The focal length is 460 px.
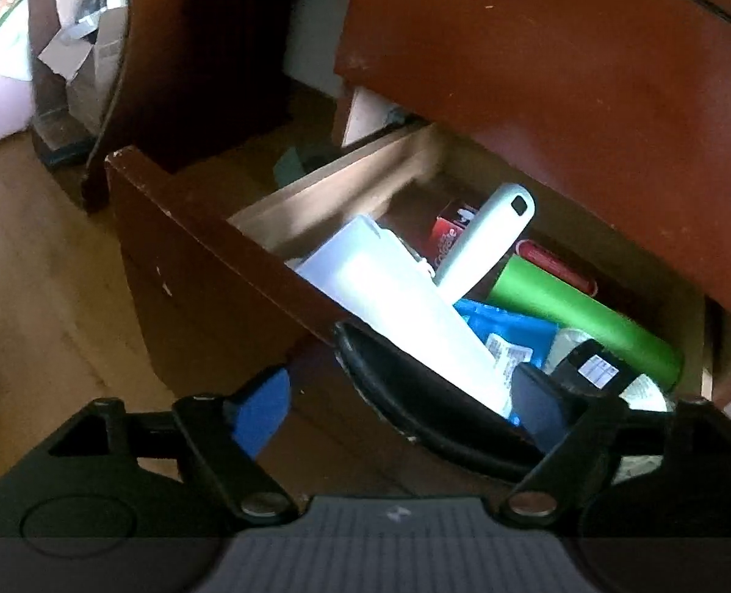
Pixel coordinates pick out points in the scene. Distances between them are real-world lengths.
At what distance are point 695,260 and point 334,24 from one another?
95.7 cm

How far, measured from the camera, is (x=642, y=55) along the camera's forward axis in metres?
0.18

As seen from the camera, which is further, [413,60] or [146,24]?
[146,24]

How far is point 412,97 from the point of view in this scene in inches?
10.57

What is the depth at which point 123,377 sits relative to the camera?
1.895 ft

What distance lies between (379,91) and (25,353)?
64.2cm

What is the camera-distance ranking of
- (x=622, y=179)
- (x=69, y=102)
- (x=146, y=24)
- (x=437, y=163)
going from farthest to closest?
(x=69, y=102), (x=146, y=24), (x=437, y=163), (x=622, y=179)

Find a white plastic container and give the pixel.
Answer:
[398, 298]

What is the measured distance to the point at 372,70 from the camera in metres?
0.27

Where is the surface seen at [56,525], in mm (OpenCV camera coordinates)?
(-50, 36, 53)

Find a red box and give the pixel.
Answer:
(453, 231)

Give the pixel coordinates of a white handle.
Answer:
[484, 240]

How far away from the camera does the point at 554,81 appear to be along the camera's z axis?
213mm

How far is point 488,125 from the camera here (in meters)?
0.25

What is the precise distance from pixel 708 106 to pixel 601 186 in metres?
0.08

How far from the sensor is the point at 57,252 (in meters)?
0.69

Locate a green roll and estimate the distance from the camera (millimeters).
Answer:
(581, 316), 283 millimeters

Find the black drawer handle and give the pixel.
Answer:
(429, 401)

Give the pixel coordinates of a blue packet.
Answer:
(508, 331)

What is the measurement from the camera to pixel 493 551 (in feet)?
0.17

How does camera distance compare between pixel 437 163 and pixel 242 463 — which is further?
pixel 437 163

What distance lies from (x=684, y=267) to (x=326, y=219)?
0.24m

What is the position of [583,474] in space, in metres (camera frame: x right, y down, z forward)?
(0.037, 0.031, 0.067)
